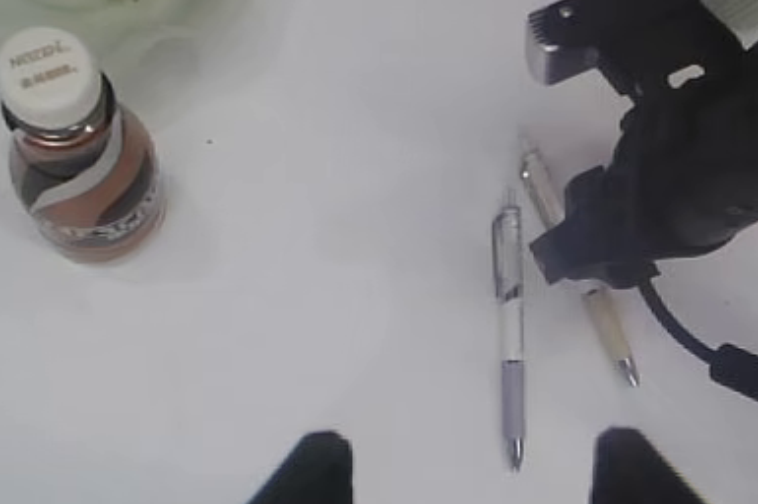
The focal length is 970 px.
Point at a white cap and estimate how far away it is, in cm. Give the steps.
Position in the image: (50, 85)
Edges: (29, 31), (68, 127)
Apparent size = √((68 − 29)² + (127 − 31)²) = 104 px
Real size ≈ 3.4 cm
Depth = focal length × real size / apparent size = 970 × 3.4 / 104 = 31.7 cm
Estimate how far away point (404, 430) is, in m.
0.482
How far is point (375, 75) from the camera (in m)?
0.529
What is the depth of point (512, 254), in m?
0.510
